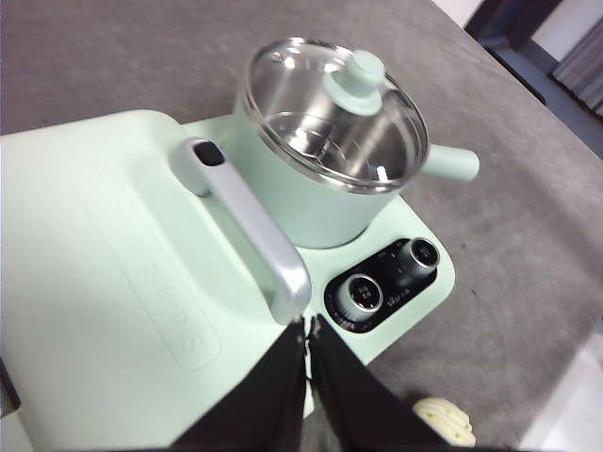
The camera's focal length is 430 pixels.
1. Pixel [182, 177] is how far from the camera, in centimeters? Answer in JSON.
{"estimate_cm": 30.2}
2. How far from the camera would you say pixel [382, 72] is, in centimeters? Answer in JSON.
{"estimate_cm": 30.7}
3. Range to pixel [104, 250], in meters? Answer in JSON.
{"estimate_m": 0.261}
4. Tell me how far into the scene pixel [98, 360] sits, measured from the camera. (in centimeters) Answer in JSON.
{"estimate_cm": 22.7}
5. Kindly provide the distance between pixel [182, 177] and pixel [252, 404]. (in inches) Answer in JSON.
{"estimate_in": 9.7}
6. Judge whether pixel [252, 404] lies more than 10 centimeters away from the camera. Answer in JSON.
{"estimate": false}
